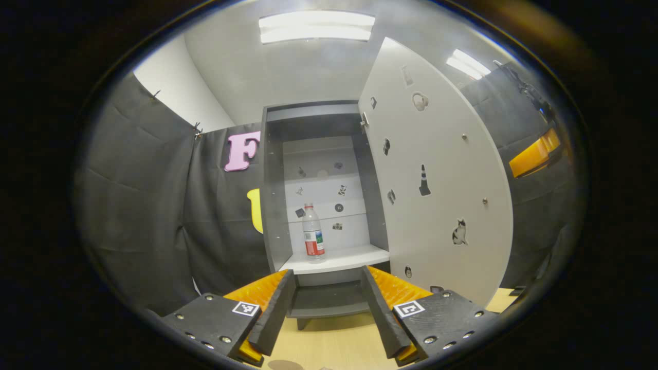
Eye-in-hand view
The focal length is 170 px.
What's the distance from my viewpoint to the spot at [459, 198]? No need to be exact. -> About 18 centimeters
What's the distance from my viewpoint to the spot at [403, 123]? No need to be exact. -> About 29 centimeters
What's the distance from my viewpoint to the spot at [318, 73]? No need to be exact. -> About 165 centimeters
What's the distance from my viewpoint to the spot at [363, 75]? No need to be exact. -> About 170 centimeters
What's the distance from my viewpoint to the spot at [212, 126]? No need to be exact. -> About 164 centimeters
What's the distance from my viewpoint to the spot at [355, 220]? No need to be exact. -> About 74 centimeters
